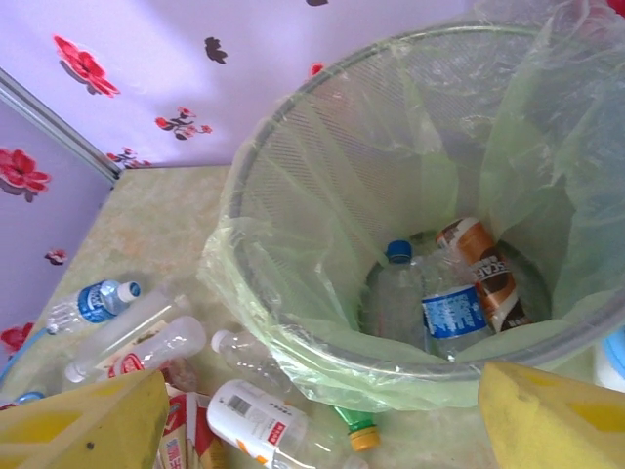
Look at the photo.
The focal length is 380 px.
(1) The blue label at (451, 315) — how far ahead of the fingertips along the approach axis?
Solution: 24.1 centimeters.
(2) How far sideways must you move the gripper to be aligned with the brown label at (485, 269)?
Solution: Something like 18.3 centimeters to the right.
(3) How far in the gripper's pointing direction does the brown label at (485, 269) lie beyond the fingertips?
Solution: Close to 28.8 centimeters.
(4) How long is a straight line from the fingertips to the blue cap at (398, 251)?
Solution: About 40.2 centimeters.
(5) Which way is the blue label at (451, 315), left or right of the gripper jaws?
Solution: The blue label at (451, 315)? right.
